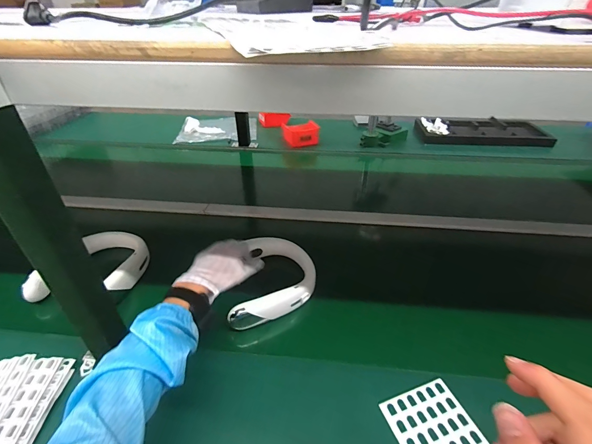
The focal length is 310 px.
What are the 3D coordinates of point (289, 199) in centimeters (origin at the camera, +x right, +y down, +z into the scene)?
(-3.0, -9.8, 135.7)

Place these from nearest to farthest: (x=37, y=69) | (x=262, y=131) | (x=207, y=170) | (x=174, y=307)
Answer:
(x=37, y=69)
(x=174, y=307)
(x=207, y=170)
(x=262, y=131)

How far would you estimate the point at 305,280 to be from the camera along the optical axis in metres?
0.624

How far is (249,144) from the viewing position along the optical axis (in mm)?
1211

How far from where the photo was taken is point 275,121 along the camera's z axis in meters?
1.390

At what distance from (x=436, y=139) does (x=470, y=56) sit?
1.104m

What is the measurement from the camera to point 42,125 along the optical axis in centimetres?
133.0

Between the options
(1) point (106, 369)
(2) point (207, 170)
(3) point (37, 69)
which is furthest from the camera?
(2) point (207, 170)

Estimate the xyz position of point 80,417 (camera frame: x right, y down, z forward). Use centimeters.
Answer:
(-21.8, 19.8, 31.8)

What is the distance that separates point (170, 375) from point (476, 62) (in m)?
0.446

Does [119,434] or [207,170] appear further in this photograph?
[207,170]

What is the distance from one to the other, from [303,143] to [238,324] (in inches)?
32.47

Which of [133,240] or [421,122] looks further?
[421,122]

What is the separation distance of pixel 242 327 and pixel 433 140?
1.065 metres

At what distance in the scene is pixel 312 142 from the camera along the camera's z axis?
1.224 metres

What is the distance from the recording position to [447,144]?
1222mm

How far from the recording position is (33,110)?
1.263 m

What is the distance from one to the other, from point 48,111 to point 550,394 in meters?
1.747

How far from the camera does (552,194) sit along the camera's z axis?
1425 mm

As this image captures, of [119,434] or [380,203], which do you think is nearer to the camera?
[119,434]

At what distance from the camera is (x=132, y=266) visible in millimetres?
647

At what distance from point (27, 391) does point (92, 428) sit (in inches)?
9.46

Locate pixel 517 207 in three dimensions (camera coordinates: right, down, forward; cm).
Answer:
(104.5, -6.7, 148.8)
